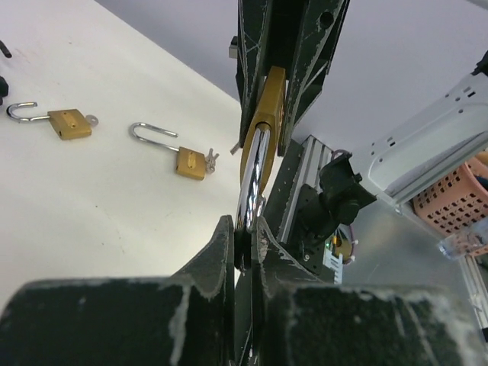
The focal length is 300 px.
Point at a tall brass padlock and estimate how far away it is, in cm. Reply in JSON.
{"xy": [194, 164], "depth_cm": 48.5}
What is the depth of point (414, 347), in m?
0.030
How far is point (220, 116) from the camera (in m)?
0.636
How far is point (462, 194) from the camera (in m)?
0.724
